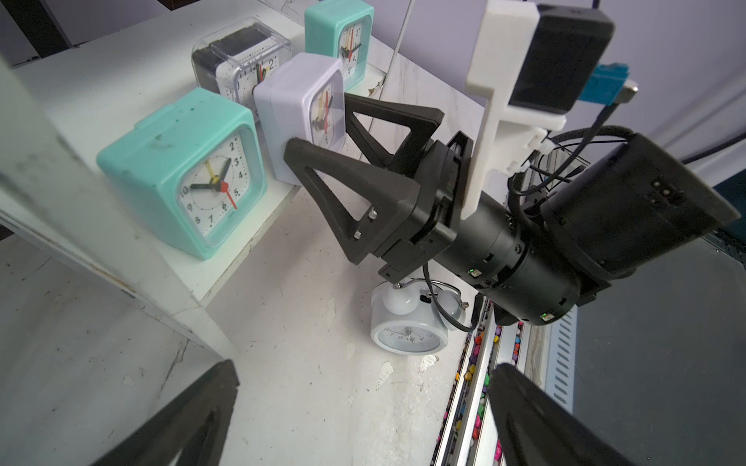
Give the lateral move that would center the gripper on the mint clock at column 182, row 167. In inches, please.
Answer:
3.0 inches left
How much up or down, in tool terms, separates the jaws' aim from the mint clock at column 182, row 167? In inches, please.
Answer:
2.4 inches up
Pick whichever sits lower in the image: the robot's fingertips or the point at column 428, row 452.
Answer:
the point at column 428, row 452
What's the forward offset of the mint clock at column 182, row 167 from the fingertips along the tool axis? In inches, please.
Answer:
about 1.8 inches
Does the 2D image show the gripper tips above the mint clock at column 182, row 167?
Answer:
no
